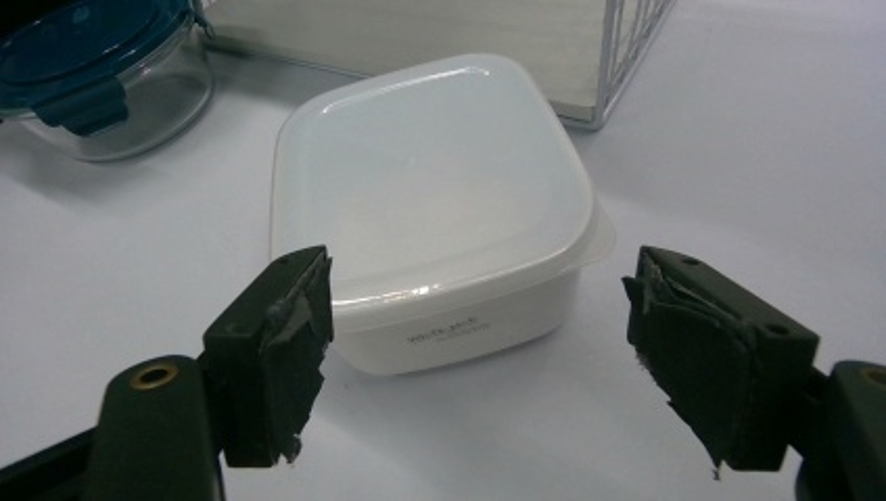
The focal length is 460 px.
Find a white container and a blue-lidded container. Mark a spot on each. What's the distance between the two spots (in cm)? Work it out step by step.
White container: pixel (439, 209), depth ~ 15.7 cm
Blue-lidded container: pixel (95, 63), depth ~ 27.3 cm
Offset in the image plane ~ 23.2 cm
Depth offset = 27.3 - 15.7 = 11.6 cm
Total distance = sqrt(offset in the image plane**2 + depth offset**2) = sqrt(23.2**2 + 11.6**2) = 25.9 cm
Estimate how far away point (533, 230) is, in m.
0.145
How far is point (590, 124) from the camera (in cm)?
25.4
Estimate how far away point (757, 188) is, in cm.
21.6
